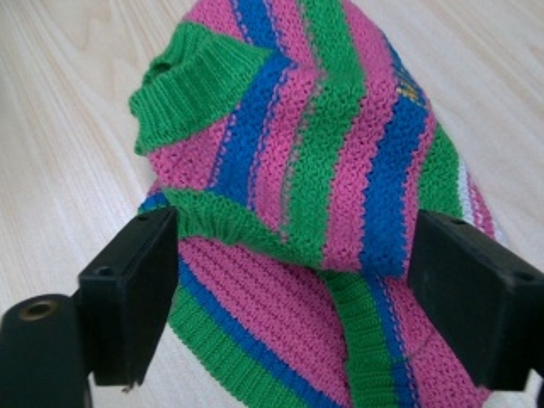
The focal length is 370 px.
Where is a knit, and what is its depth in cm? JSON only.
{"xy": [294, 143], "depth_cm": 14.3}
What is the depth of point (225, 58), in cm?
14.3
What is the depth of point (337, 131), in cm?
13.8
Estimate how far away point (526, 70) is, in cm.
16.9
